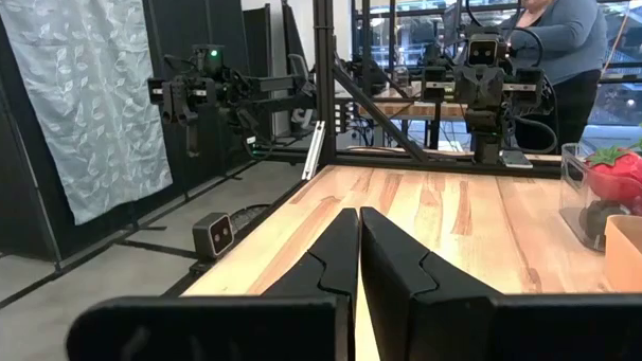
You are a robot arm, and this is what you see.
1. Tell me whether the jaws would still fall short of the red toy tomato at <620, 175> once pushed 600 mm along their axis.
No
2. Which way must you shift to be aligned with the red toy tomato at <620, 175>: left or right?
right
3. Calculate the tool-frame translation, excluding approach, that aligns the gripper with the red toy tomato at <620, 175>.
329 mm to the right, 94 mm down
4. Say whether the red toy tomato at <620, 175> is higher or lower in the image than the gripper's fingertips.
Higher
